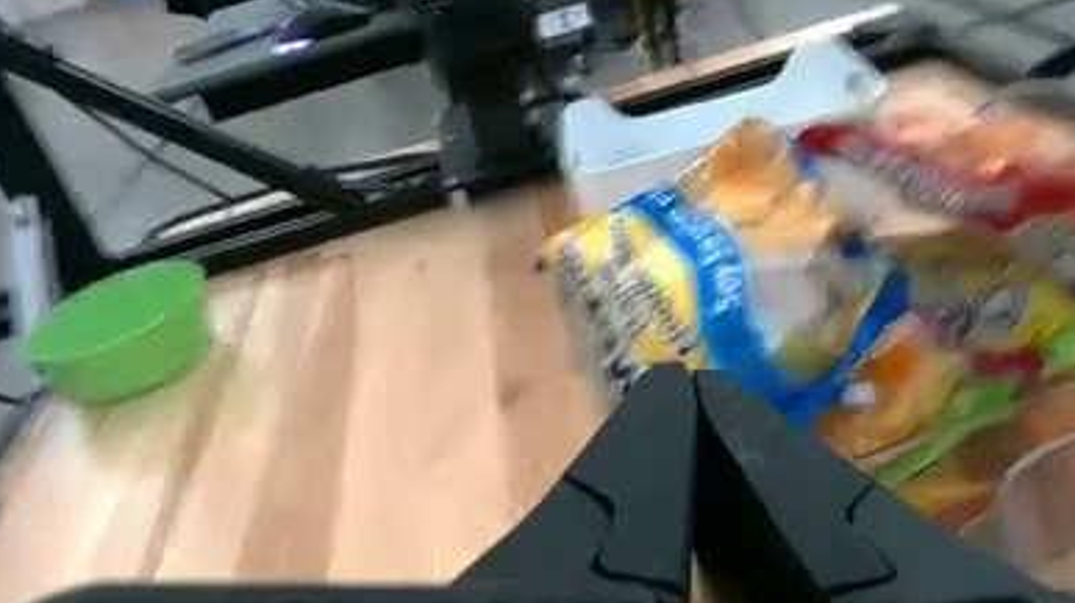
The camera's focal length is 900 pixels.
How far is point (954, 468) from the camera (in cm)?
30.5
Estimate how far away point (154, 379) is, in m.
0.60
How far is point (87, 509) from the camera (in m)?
0.50
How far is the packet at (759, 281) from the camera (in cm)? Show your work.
Physical size: about 9.4 cm
Edge pixels: (606, 375), (853, 225)
Size in the image = sqrt((853 - 606)^2 + (375 - 225)^2) = 289 px
Depth = focal length * physical size / size in the image = 900 * 9.4 / 289 = 29.3 cm
